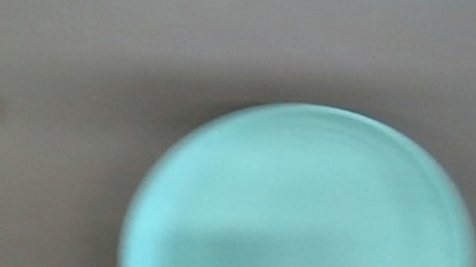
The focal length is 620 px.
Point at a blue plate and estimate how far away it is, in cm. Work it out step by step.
Position in the image: (299, 245)
Endpoints: (120, 265), (475, 265)
Size in pixels = 475 - 120 = 355 px
Real size: about 20.0 cm
Depth = focal length * real size / size in pixels = 620 * 20.0 / 355 = 34.9 cm
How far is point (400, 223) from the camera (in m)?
0.361
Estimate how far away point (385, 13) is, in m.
0.336
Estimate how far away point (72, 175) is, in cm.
36.4
